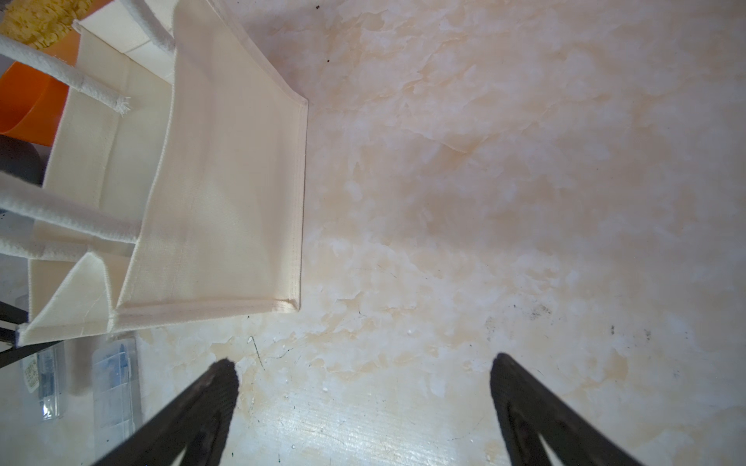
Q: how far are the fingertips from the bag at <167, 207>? 6.1 inches.
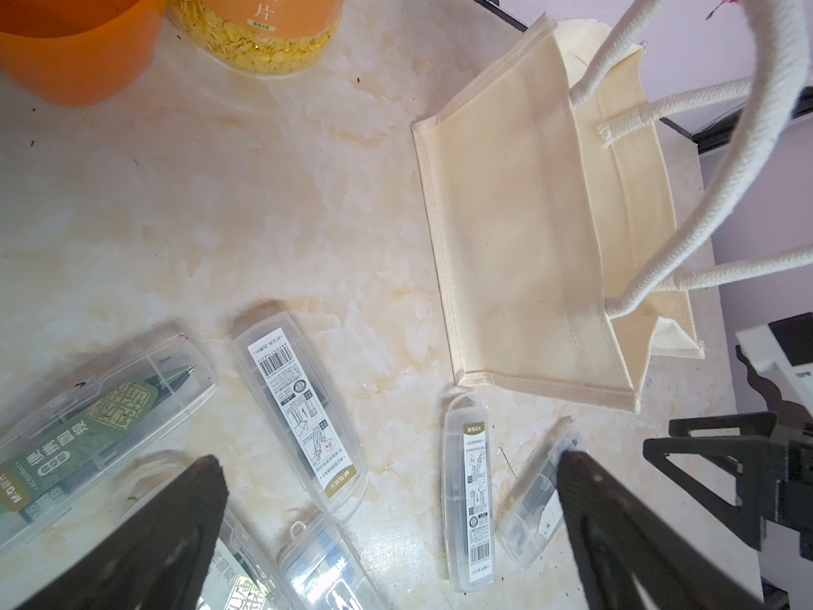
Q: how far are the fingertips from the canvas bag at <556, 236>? 7.4 inches.
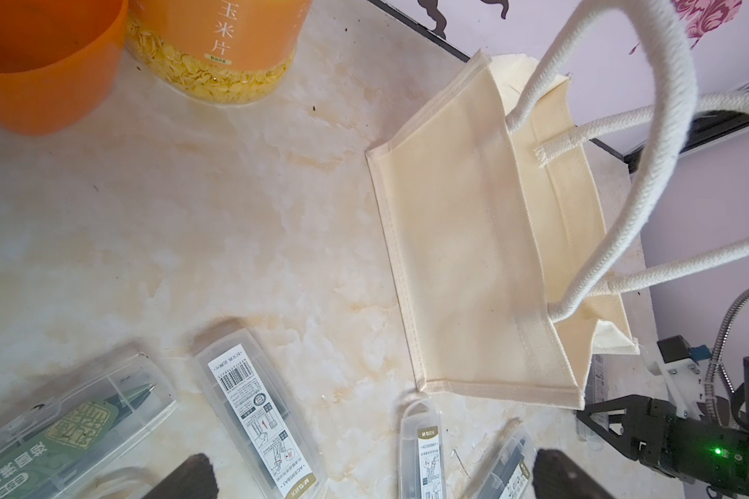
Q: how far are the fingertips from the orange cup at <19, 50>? 12.7 inches.
